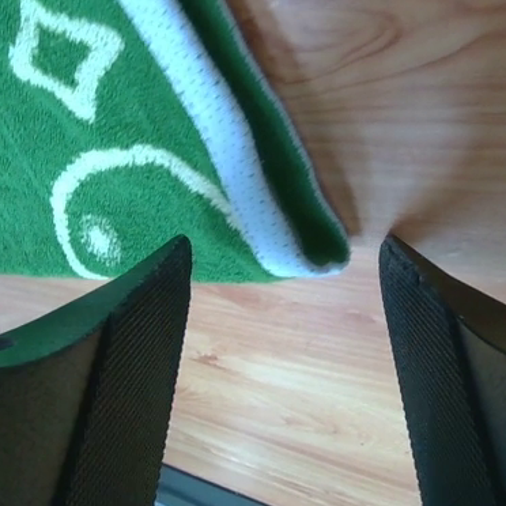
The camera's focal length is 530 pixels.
Tell the distance of the fingers tips to the towel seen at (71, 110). Round it. 0.08 meters
